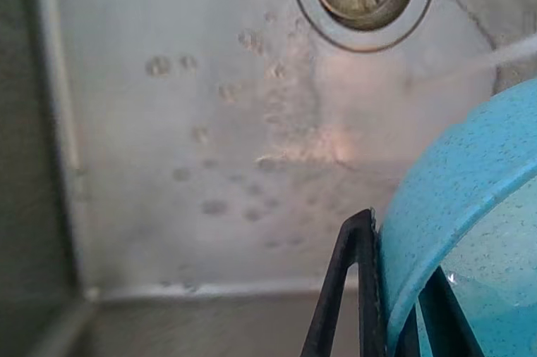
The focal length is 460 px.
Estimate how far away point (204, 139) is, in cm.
38.2
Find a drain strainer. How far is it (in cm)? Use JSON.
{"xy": [364, 19], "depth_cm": 38.0}
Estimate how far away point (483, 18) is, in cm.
39.4
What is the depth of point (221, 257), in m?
0.404
